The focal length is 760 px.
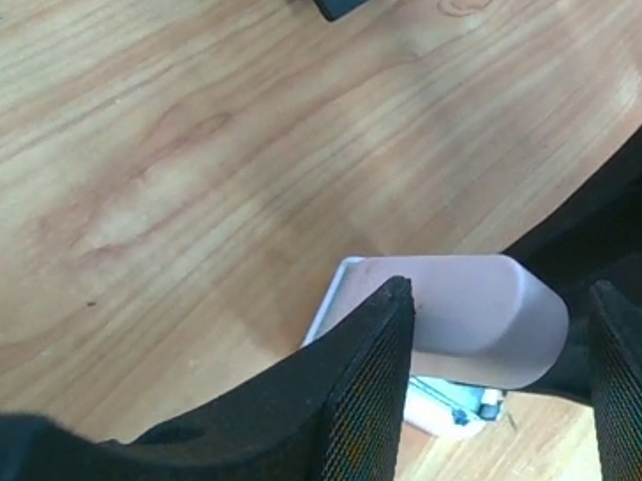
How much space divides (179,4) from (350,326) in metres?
0.106

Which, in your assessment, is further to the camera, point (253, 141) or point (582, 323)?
point (253, 141)

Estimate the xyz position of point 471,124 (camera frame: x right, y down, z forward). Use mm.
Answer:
(47, -36, 233)

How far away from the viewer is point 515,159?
9.52 inches

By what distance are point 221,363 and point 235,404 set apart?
0.102m

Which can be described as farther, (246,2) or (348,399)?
(246,2)

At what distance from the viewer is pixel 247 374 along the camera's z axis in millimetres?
192

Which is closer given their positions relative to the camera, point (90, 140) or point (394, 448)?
point (394, 448)

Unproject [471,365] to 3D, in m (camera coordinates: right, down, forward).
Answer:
(0.028, 0.023, 0.140)

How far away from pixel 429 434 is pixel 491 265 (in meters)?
0.087

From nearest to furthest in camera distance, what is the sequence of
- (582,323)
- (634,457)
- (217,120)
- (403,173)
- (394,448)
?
1. (634,457)
2. (394,448)
3. (582,323)
4. (217,120)
5. (403,173)

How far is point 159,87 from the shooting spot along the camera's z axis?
0.185 m

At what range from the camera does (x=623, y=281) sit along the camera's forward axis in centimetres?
15.5

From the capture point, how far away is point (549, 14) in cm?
25.4

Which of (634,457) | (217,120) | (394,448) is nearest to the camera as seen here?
(634,457)

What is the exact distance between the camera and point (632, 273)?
0.153m

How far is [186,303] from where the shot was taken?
0.186 metres

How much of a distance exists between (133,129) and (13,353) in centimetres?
5.2

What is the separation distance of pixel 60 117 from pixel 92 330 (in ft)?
0.148

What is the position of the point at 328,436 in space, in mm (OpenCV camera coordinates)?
(1, 20, 81)

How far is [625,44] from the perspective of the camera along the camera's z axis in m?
0.276

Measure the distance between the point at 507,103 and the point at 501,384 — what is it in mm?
125

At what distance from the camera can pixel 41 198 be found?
17.2cm
